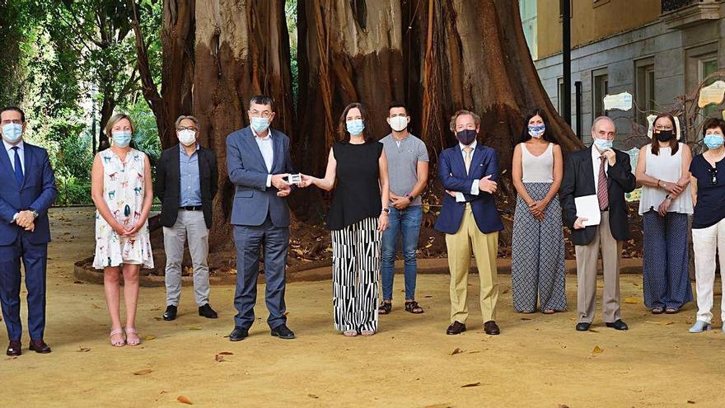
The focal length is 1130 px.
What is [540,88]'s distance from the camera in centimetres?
1575

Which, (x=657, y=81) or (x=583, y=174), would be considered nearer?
(x=583, y=174)

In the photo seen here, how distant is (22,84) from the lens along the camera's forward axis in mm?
30859

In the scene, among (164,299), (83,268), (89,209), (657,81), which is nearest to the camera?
(164,299)

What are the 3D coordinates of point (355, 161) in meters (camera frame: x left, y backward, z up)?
(0.06, -8.98, 0.34)

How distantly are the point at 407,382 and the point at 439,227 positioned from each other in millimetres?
2299

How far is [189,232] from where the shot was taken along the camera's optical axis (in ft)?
33.4

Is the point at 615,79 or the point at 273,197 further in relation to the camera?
the point at 615,79

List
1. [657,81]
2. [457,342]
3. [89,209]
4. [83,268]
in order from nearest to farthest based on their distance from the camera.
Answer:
[457,342] → [83,268] → [657,81] → [89,209]

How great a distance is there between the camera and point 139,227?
28.3ft

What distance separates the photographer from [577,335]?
881cm

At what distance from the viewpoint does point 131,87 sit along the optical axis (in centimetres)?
3055

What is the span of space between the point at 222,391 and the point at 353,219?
239 cm

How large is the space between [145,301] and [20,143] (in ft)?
10.8

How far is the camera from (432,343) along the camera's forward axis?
8.52 meters

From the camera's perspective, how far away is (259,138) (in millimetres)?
8891

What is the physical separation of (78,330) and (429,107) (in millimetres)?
6233

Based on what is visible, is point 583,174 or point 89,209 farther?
point 89,209

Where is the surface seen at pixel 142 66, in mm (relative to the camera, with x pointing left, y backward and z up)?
(3209, -16438, 2004)

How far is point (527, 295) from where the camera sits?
33.1ft

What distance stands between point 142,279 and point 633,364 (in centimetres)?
666

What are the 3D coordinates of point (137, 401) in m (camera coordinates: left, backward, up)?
(1.32, -6.65, -1.16)

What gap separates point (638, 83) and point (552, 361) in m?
19.6
